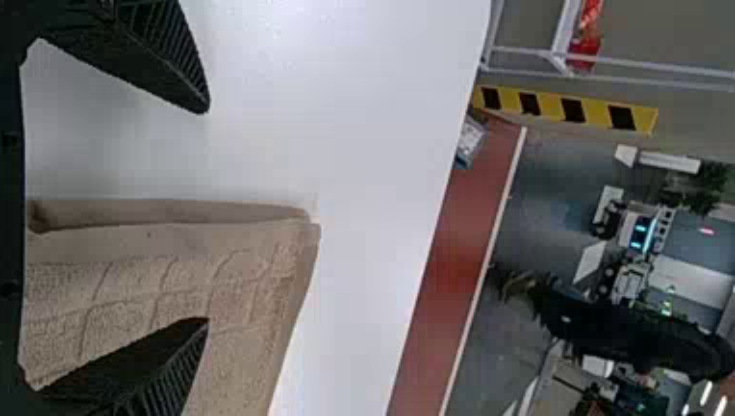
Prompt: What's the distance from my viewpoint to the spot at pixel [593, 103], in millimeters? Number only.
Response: 1681

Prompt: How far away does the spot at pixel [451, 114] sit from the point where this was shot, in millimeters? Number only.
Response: 380

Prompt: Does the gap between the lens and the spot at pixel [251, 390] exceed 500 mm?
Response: No

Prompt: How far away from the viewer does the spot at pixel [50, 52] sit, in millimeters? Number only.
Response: 161

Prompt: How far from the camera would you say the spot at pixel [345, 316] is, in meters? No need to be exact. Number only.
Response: 0.35

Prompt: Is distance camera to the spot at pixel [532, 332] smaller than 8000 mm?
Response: Yes

